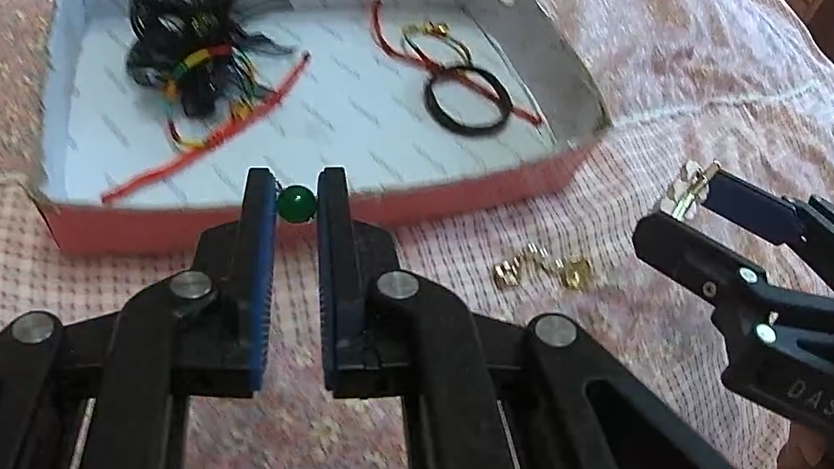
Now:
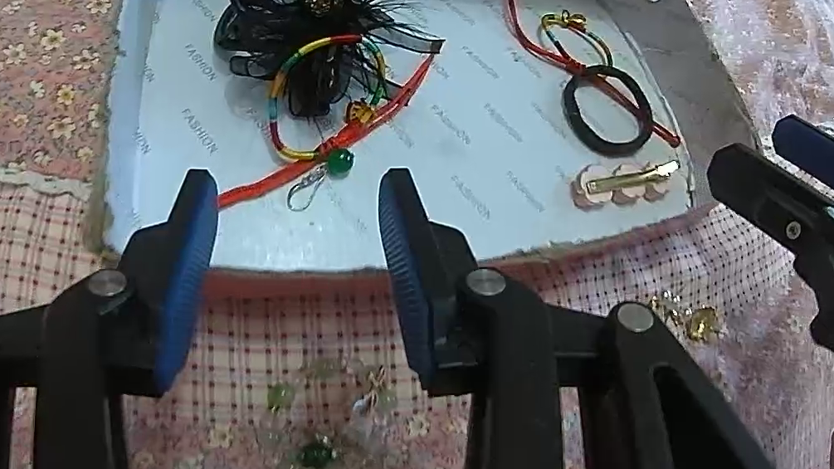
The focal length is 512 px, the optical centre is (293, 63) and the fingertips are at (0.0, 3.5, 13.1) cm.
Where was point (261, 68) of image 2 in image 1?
[160, 81]
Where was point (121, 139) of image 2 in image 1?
[54, 141]
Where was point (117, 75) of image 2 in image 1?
[50, 93]
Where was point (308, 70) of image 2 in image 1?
[197, 81]
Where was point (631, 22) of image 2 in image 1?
[492, 25]
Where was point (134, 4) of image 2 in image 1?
[62, 39]
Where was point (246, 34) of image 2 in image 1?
[147, 55]
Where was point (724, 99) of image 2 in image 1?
[572, 75]
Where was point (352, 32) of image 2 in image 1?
[226, 47]
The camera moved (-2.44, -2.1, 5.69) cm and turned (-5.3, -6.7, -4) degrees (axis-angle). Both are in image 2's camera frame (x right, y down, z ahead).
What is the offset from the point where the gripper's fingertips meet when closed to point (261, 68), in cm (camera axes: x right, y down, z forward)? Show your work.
In image 1: (160, 81)
Lens distortion: small
With the camera's turn undone = (160, 81) rotated by (5.3, 6.7, 4) degrees = (223, 27)
Parallax in y = 27 − 68 = -41 px
Pixels from centre = 27 − 63 = -36 px
Depth = (focal length × move down − pixels from centre × move ahead) / parallax = (512 × (-2.1) − (-36) × 5.69) / (-41) = (-1075.2 − (-204.84)) / (-41) = -870.36 / (-41) = 21.2 cm
Right of the camera = (x − centre x) × depth / focal length = (261 − 293) × 21.2 / 512 = -1.3 cm
Down from the camera = (y − centre y) × depth / focal length = (68 − 63) × 21.2 / 512 = 0.2 cm
From the fingertips = (right, down, depth) − fingertips = (-1.3, 0.2, 21.2) − (0.0, 3.5, 13.1) = (-1.3, -3.3, 8.1) cm
Between the fingers? no
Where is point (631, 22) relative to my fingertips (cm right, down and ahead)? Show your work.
In image 1: (492, 25)
Lens distortion: too large to triangulate
Estimated depth ≈ 26.2 cm
Right of the camera ≈ 20.6 cm
Down from the camera ≈ -2.4 cm
From the fingertips = (right, down, depth) − fingertips = (20.6, -2.4, 26.2) − (0.0, 3.5, 13.1) = (20.6, -5.9, 13.1) cm
Between the fingers? no
